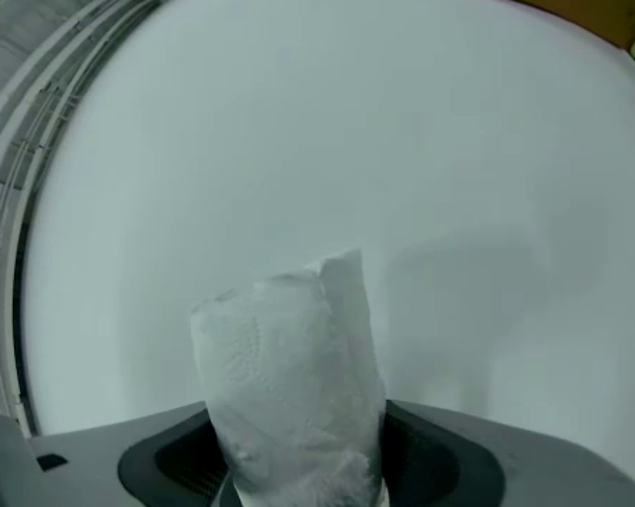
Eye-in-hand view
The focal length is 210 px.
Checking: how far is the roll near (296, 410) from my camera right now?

6.4 cm

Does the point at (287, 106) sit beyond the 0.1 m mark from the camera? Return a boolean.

true

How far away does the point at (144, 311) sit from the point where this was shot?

20.9 cm

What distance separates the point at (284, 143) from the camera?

22.7 cm

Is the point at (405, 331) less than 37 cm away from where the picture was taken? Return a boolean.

true

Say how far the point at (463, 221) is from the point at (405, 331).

10.8 cm

